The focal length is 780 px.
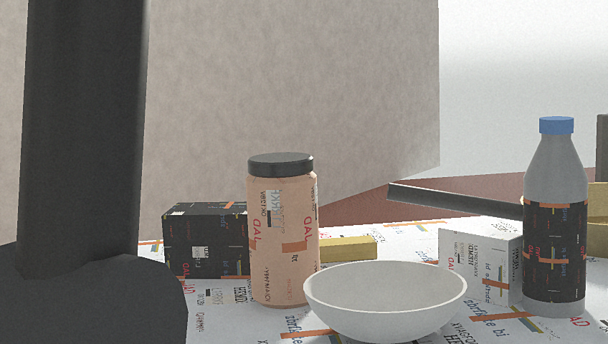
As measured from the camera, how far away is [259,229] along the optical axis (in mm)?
751

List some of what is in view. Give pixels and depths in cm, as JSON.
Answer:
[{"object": "jar", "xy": [282, 227], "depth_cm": 74.3}, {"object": "bottle", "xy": [555, 225], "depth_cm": 69.6}, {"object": "box", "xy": [207, 240], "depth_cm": 85.8}, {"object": "block", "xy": [348, 249], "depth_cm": 90.7}]

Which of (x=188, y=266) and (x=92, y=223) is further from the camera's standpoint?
(x=188, y=266)

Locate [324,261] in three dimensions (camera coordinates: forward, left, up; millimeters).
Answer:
(906, -24, -105)

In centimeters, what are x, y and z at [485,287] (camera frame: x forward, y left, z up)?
(75.6, -17.7, -11.3)

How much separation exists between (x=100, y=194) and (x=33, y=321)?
0.262ft

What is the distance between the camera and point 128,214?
466mm

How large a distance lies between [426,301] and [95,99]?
40.2 centimetres

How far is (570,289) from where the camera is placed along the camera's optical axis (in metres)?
0.71

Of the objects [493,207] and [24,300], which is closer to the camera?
[24,300]

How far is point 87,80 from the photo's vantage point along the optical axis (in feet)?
1.46

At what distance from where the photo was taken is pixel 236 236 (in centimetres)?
85.3

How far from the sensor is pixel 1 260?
478 mm

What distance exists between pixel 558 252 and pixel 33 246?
1.511 feet

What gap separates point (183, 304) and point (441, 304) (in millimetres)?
239

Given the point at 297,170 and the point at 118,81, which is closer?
the point at 118,81

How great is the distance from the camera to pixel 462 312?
73.7 cm

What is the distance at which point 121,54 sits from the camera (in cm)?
45.4
